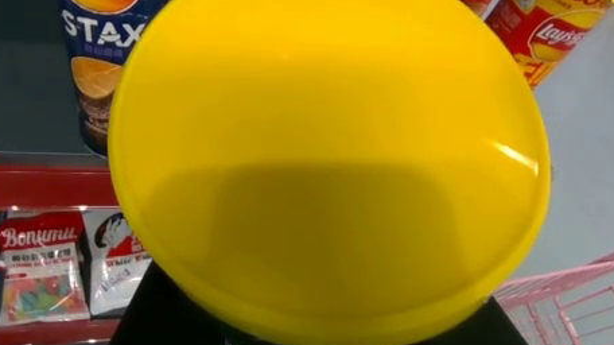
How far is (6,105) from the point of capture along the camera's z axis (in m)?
0.356

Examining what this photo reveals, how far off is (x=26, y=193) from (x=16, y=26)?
0.188m

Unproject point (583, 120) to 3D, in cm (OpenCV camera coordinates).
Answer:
(144.0, -27.0, 249.7)

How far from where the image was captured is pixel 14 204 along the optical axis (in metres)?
0.337

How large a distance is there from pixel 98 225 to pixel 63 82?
14.50 inches

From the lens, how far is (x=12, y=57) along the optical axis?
1.273 feet

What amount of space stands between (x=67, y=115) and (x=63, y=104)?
0.55 inches

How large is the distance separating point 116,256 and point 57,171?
394mm

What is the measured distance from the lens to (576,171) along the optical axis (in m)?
2.268

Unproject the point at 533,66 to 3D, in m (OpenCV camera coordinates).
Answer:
(0.188, -0.088, 0.393)

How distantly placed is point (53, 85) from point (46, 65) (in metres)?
0.028

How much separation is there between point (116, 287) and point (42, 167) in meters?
0.405

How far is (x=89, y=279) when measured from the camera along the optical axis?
0.675 meters

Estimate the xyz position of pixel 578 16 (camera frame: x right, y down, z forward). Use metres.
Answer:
(0.200, -0.116, 0.355)

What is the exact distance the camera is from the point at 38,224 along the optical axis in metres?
0.665

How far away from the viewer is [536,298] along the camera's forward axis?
856mm

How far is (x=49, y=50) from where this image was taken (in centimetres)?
40.5

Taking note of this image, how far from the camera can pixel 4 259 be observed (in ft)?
2.096
